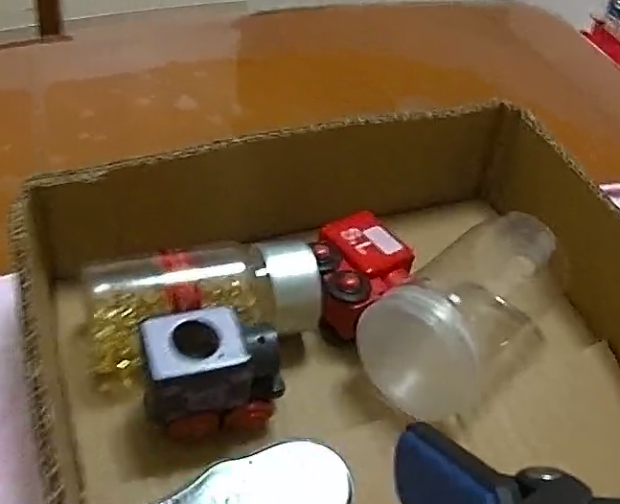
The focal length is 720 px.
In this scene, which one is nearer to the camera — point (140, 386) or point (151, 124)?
point (140, 386)

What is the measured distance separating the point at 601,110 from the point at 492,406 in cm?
32.2

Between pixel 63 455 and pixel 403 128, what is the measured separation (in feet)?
0.714

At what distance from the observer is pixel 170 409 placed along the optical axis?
240mm

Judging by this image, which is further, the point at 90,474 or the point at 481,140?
the point at 481,140

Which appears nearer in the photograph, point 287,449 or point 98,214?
point 287,449

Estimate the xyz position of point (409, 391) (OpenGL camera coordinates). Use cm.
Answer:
(4.0, -5.4, -27.8)

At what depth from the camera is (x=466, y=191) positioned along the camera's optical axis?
0.389 m

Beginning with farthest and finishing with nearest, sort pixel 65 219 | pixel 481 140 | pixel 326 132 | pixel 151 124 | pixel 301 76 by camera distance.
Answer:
pixel 301 76 > pixel 151 124 > pixel 481 140 > pixel 326 132 > pixel 65 219

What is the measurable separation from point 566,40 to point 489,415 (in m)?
0.435

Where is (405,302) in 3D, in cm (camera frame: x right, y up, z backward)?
(3.5, -1.8, -26.1)

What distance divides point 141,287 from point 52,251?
0.066m

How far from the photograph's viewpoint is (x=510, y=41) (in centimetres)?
58.2

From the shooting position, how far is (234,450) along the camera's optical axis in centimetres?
26.3

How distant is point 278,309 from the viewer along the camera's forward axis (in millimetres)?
278

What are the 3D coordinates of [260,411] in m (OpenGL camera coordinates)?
(-0.018, -0.059, -0.262)

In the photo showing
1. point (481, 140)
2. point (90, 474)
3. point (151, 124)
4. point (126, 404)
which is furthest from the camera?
point (151, 124)

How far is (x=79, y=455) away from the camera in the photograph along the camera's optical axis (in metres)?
0.251

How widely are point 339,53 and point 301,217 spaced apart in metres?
0.222

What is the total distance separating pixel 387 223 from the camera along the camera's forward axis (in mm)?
372

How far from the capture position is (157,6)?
203.5 centimetres

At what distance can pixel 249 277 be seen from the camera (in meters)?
0.274

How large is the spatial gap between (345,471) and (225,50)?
0.355 m
